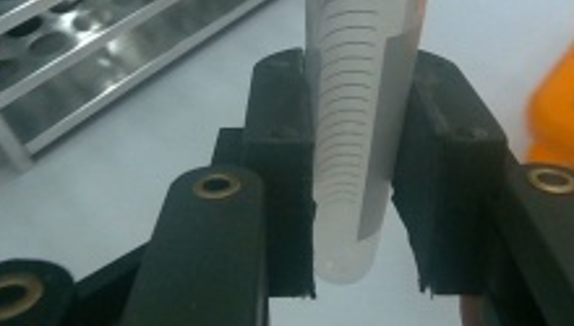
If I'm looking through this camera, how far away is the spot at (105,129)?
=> That's 27.9 cm.
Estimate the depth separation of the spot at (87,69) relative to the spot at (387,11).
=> It's 20.4 cm deeper.
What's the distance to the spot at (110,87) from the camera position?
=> Close to 27.9 cm.
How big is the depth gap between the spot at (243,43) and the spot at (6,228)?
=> Something like 6.3 cm.
